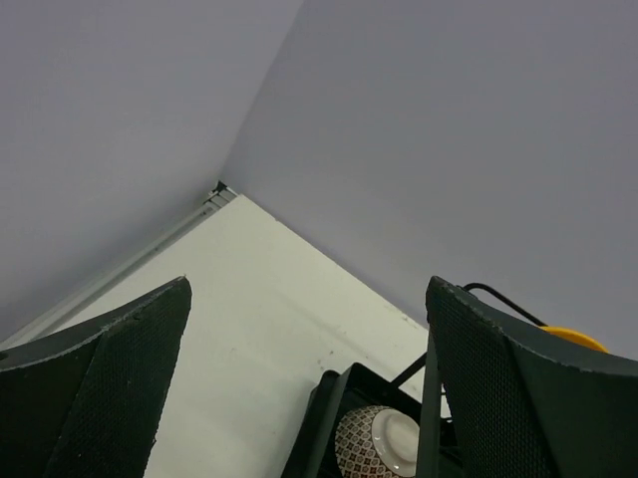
**Question:** How far is the surface at (489, 451) from where the picture was taken? I need it in cm. Answer in JSON.
**Answer:** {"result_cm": 9.0}

**Question:** What distance is the patterned bowl at (379, 442) from the camera at? I need it in cm. Answer in JSON.
**Answer:** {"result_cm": 43.0}

**Question:** Which one is more distant from the lens: the surface at (336, 142) or the surface at (506, 57)? Answer in JSON.
**Answer:** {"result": "surface at (336, 142)"}

**Question:** I want to know how far the surface at (105, 395) is from the camera. I need it in cm. Answer in JSON.
**Answer:** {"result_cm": 8.6}

